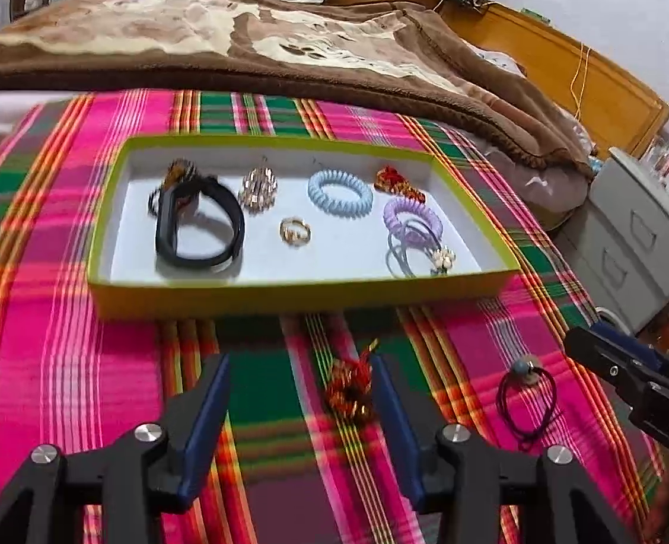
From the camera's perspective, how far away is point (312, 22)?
1.153 metres

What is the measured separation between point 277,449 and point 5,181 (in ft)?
0.950

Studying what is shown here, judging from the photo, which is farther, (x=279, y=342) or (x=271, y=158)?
(x=271, y=158)

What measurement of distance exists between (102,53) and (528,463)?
0.825 metres

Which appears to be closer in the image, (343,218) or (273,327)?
(273,327)

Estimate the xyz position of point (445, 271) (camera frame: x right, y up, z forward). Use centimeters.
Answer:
(8.1, 0.0, 25.6)

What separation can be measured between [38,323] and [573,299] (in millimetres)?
425

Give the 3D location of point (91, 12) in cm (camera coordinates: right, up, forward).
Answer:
(-76.0, 84.9, 75.3)

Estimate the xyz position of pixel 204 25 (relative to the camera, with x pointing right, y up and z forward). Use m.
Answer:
(-0.355, 0.710, 0.821)

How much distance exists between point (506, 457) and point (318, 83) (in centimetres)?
56.7

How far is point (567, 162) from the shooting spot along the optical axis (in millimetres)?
722

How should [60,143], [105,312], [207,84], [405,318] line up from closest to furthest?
1. [105,312]
2. [405,318]
3. [60,143]
4. [207,84]

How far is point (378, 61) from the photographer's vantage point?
980 millimetres

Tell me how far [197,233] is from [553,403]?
262 mm

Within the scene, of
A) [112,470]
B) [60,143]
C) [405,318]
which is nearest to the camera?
[112,470]

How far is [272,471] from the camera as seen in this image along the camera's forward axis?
0.474ft

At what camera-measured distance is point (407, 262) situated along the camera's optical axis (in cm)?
26.2

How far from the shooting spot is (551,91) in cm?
117.6

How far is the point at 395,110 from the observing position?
0.574m

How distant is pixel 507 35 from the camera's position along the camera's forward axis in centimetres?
133.7

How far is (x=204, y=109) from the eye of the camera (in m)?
0.341

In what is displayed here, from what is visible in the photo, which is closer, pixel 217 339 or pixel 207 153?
pixel 217 339

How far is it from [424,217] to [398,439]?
0.798 ft
